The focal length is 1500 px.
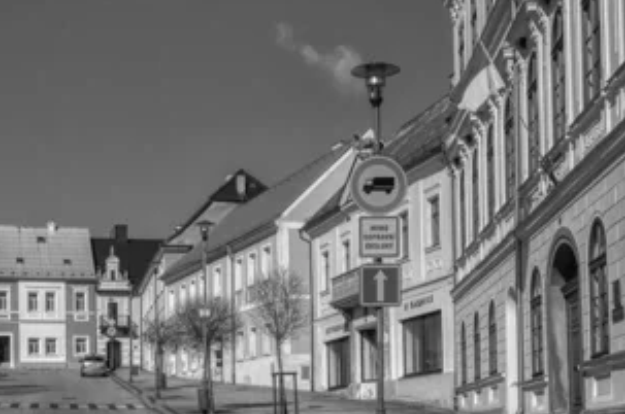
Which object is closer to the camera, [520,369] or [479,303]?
[520,369]

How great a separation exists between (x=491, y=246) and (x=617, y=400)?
13.3 metres

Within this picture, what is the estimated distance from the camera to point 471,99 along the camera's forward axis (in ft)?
104

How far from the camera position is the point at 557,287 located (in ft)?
80.8

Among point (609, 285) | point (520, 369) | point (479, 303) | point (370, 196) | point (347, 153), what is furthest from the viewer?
point (347, 153)

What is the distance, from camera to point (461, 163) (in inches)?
1463

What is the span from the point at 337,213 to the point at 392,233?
40118 millimetres

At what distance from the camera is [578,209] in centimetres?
2218

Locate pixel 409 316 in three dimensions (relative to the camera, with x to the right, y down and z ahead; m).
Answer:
(2.89, 3.26, 44.59)

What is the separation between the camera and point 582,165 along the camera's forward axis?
21213 millimetres

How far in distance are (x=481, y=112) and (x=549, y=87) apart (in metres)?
7.44

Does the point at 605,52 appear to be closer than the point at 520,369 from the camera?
Yes

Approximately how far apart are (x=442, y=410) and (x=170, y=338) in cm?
3942

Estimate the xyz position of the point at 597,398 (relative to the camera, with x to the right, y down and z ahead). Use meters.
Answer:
(3.90, 2.63, 20.44)

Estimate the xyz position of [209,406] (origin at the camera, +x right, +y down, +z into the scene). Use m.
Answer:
(-2.44, 4.73, 35.46)

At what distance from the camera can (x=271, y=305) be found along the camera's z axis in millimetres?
57706

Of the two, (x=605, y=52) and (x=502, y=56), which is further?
(x=502, y=56)

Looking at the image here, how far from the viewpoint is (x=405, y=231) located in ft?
148

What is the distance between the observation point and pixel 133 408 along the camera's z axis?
4270cm

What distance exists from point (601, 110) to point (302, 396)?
3406cm

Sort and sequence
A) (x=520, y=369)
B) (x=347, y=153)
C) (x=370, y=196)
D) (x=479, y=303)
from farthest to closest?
(x=347, y=153)
(x=479, y=303)
(x=520, y=369)
(x=370, y=196)

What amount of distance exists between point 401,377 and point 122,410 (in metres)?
8.86

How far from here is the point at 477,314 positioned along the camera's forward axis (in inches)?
1352
